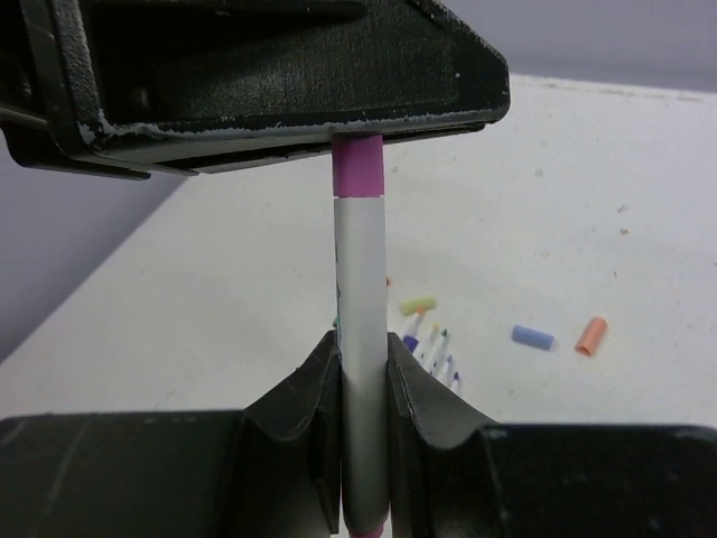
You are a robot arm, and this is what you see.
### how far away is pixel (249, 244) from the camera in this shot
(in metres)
0.529 m

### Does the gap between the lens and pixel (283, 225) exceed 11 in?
yes

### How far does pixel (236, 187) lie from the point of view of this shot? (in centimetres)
60.4 cm

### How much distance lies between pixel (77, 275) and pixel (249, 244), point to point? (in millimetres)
279 mm

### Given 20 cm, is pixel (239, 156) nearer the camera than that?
yes

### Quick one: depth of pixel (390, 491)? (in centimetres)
10.6 cm

